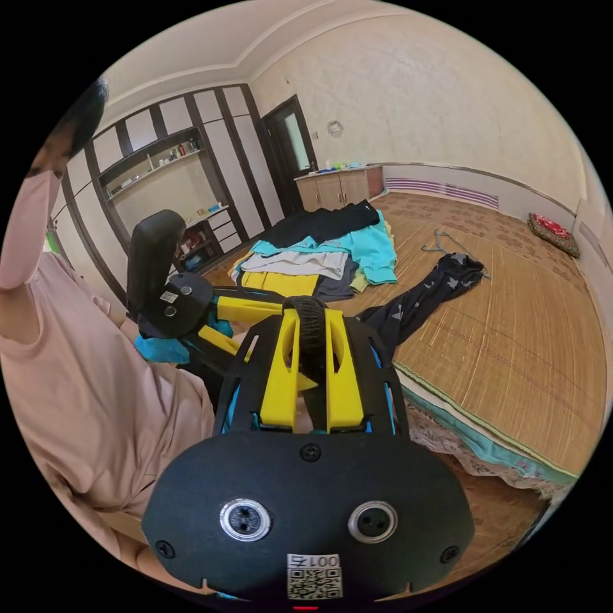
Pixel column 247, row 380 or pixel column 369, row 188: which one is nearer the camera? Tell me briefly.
Pixel column 247, row 380 is the nearer one.

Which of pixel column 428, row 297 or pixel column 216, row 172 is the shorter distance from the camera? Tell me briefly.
Pretty sure it's pixel column 428, row 297.

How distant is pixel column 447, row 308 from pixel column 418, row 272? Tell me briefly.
Approximately 18.2 cm.

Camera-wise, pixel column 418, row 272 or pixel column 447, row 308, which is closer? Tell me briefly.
Pretty sure it's pixel column 447, row 308.

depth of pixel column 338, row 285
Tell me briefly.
I'd estimate 57.9 cm.

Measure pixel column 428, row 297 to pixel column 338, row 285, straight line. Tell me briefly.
My estimate is 28.2 cm.

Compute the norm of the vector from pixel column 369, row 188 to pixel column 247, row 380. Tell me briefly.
They're about 197.9 cm apart.

